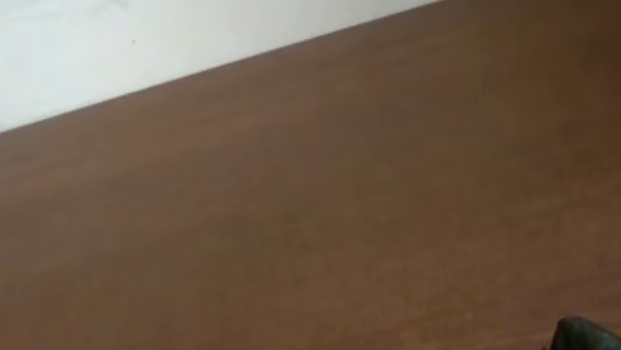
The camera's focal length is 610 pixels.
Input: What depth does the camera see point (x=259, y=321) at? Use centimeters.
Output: Its depth is about 33.2 cm.
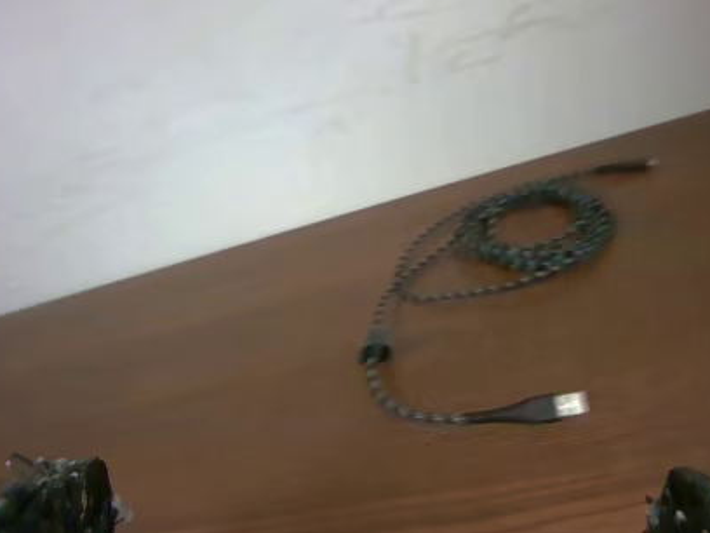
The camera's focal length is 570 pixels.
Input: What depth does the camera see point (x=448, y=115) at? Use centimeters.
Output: Its depth is about 58.2 cm.
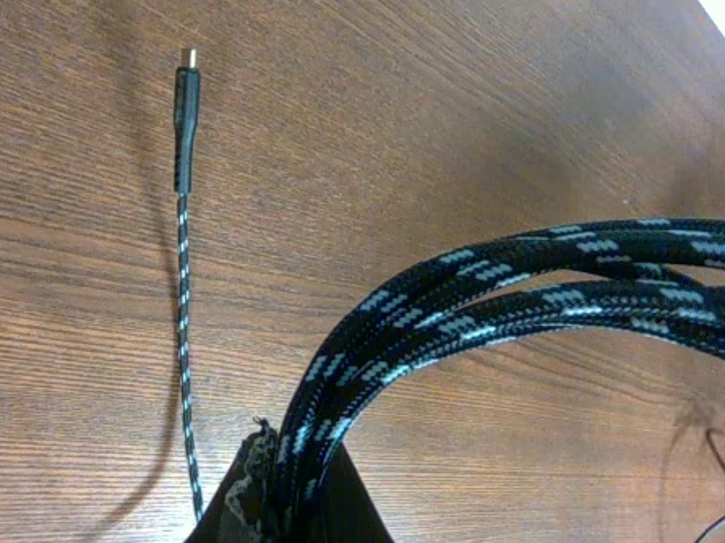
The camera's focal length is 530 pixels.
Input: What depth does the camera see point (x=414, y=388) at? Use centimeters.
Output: Its depth is about 31.9 cm.
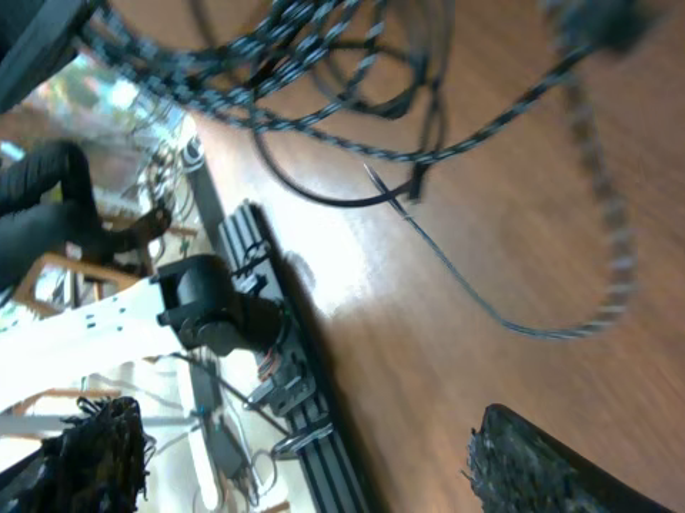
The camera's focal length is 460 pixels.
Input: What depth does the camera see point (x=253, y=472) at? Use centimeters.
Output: Its depth is about 152.3 cm.
